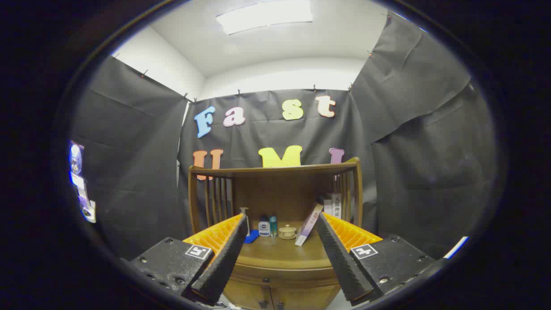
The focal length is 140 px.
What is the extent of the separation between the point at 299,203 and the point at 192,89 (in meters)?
2.61

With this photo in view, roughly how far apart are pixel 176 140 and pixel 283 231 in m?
1.31

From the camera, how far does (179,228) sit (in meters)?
0.91

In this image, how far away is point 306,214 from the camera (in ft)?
2.17

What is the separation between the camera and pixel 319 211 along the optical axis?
0.51m

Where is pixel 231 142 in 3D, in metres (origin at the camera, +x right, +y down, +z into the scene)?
(-0.388, -0.128, 1.212)

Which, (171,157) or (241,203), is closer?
(241,203)

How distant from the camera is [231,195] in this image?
0.72 meters

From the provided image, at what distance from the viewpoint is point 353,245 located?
0.261ft

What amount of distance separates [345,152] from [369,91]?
666 millimetres

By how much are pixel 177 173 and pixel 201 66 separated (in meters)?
2.38

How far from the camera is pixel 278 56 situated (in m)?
1.94

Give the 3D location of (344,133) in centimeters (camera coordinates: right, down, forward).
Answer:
(58.4, -21.7, 112.2)

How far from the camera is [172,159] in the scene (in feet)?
3.56

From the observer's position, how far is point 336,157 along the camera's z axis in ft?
3.51

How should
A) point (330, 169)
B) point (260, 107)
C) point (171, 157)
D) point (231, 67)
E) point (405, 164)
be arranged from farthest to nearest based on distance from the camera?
1. point (231, 67)
2. point (260, 107)
3. point (171, 157)
4. point (405, 164)
5. point (330, 169)

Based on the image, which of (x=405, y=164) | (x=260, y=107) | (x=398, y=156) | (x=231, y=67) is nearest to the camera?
(x=405, y=164)

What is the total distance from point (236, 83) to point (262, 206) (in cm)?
210.5

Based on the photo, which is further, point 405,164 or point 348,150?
point 348,150

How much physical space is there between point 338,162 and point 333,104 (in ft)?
2.22

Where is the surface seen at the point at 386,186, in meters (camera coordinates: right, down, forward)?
(0.761, 0.245, 0.741)

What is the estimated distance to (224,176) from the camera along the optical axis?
601 millimetres

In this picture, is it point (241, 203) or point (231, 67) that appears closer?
point (241, 203)
